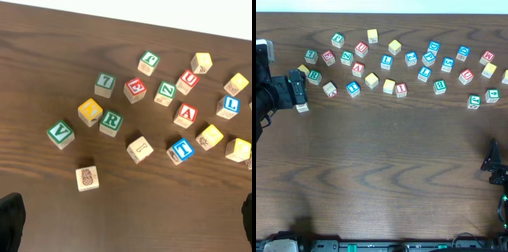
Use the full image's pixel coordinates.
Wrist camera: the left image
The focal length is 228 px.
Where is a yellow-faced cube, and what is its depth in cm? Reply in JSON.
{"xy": [89, 110], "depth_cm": 37.3}
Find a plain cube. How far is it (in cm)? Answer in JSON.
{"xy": [87, 178], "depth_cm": 33.2}
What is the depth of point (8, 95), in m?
0.39
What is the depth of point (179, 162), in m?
0.38
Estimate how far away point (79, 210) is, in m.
0.34
